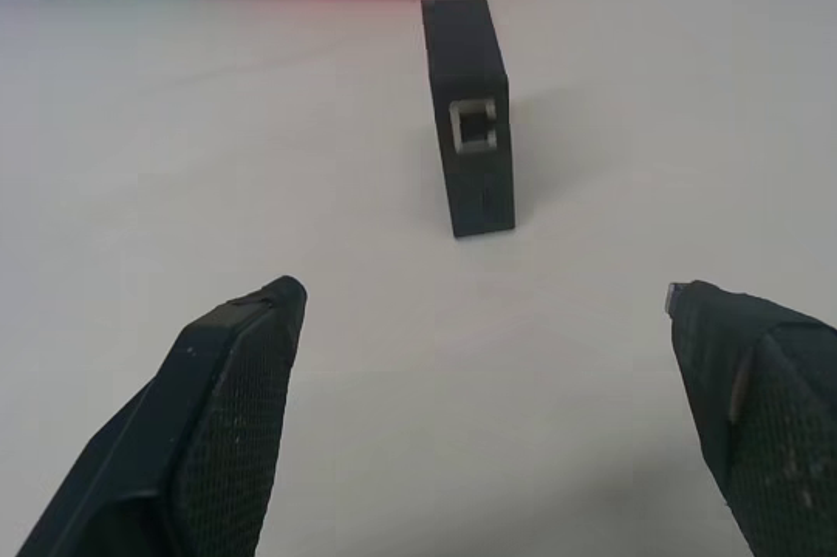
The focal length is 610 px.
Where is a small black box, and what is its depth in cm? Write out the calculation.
Location: (471, 92)
Endpoints: (437, 119), (507, 109)
Size in the image = sqrt((507 - 437)**2 + (119 - 109)**2) = 71 px
True size ~ 1.9 cm
Depth = focal length * true size / size in the image = 610 * 1.9 / 71 = 16.3 cm
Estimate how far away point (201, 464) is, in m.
0.063
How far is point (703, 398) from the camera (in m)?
0.088
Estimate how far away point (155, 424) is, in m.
0.062
